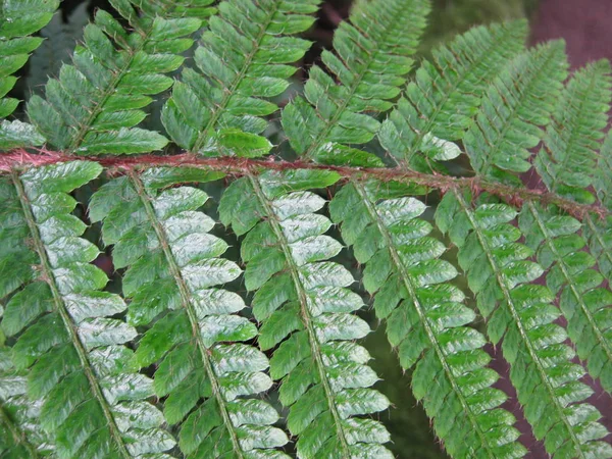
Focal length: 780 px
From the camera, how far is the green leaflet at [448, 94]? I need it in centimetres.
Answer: 19.0 centimeters.
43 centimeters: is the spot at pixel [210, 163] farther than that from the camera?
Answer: No.
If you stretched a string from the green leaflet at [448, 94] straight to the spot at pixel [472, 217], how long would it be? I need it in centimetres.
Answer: 3.1 centimeters.
